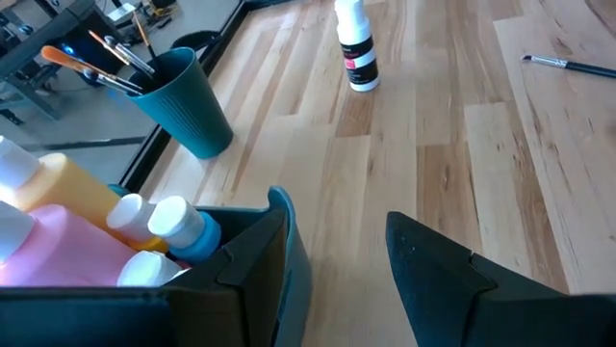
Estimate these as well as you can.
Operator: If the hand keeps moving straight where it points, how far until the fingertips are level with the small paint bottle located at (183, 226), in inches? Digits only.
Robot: 2.6
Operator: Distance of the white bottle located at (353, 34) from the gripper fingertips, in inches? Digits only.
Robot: 10.2
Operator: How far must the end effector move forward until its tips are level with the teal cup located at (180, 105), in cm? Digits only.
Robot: 21.6
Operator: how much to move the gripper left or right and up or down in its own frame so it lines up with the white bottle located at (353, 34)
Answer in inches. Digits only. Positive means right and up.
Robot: 1.3, 3.2
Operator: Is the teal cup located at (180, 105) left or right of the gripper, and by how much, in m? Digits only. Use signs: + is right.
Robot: -0.139
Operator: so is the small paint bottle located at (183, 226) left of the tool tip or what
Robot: yes
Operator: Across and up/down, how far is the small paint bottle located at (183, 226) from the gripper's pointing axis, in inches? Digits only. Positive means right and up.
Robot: -3.4, -1.4
